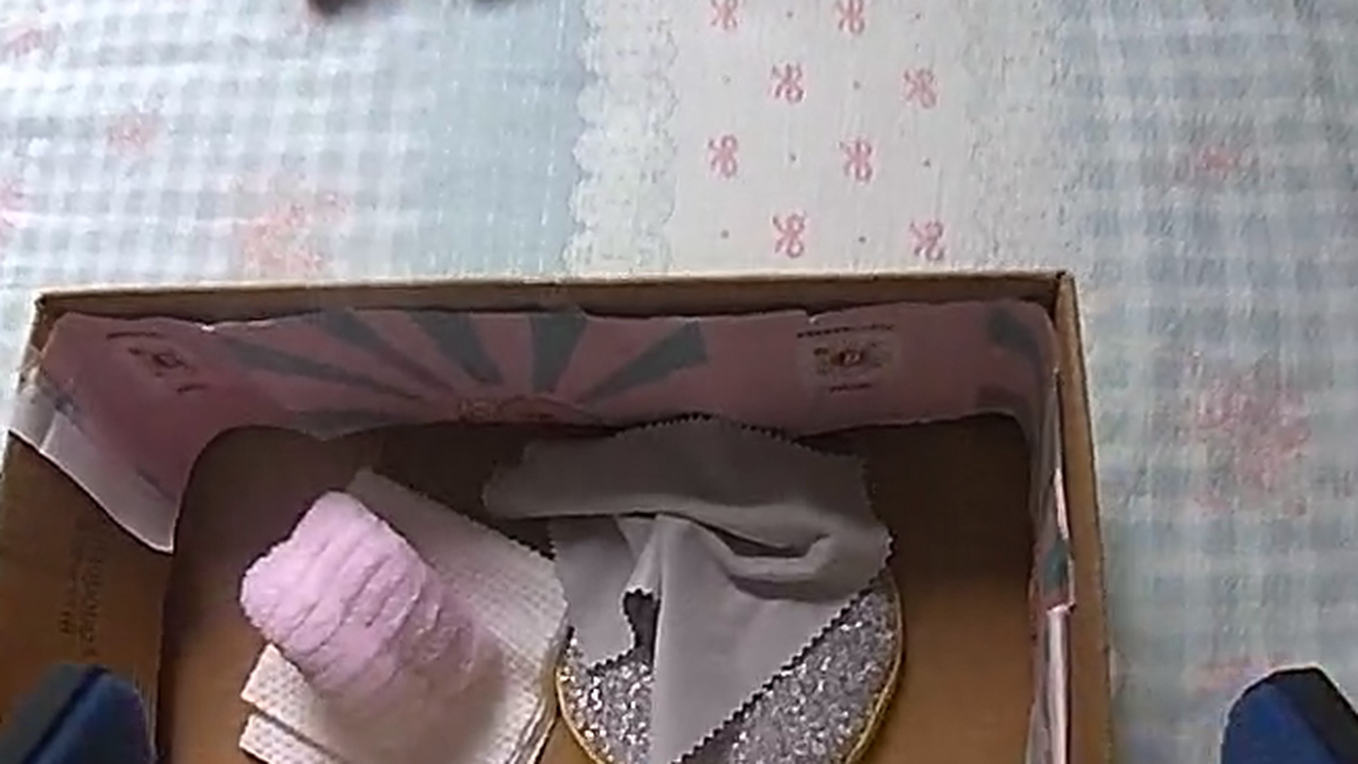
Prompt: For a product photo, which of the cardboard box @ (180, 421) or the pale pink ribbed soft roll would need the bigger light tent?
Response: the cardboard box

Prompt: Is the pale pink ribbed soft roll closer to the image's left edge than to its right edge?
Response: yes

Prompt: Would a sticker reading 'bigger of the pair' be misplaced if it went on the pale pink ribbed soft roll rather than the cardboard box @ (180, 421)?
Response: yes

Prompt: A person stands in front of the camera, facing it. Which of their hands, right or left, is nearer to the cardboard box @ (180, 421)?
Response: right

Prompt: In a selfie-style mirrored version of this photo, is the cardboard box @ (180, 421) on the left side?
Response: no

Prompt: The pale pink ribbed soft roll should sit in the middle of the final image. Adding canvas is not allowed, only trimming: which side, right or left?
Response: right

